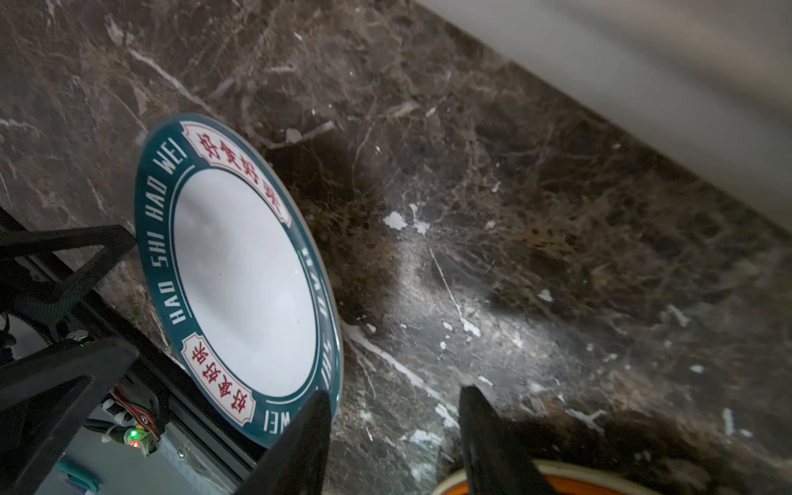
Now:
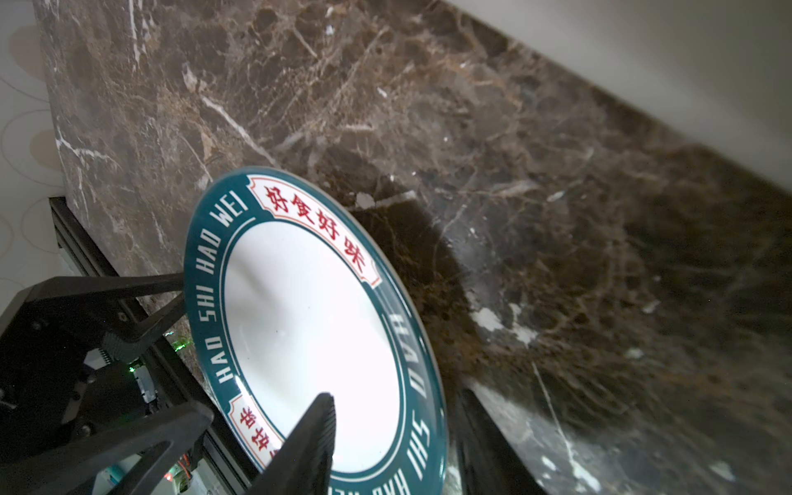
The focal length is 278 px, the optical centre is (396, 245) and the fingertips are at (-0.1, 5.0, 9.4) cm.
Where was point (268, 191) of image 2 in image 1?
[201, 138]
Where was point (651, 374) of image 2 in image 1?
[501, 237]
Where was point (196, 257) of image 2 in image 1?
[145, 204]
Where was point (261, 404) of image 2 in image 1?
[210, 341]
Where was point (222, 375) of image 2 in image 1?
[175, 317]
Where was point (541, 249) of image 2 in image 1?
[426, 156]
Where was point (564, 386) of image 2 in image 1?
[450, 261]
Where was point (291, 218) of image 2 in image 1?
[223, 164]
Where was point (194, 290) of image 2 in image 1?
[145, 236]
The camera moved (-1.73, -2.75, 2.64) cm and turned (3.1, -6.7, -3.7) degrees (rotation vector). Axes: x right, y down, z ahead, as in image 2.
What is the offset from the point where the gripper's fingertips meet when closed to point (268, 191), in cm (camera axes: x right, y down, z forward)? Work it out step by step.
Same point in image 1: (201, 138)
Lens distortion: small, but non-square pixels can throw off triangulation
Depth by eye ≈ 12.1 cm
Right of the camera ≈ -5.6 cm
Down from the camera ≈ -2.2 cm
Offset = (right, down, depth) - fingertips = (-5.6, -2.2, 12.1) - (-0.1, 5.0, 9.4) = (-5.5, -7.2, 2.7) cm
Would the fingertips close on that exact spot? no
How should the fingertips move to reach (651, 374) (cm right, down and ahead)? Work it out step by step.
Same point in image 1: (501, 237)
Lens distortion: small, but non-square pixels can throw off triangulation
Depth by eye ≈ 7.7 cm
Right of the camera ≈ 7.1 cm
Down from the camera ≈ 3.4 cm
Offset = (right, down, depth) - fingertips = (7.1, 3.4, 7.7) - (-0.1, 5.0, 9.4) = (7.2, -1.6, -1.7) cm
Would the fingertips close on that exact spot? no
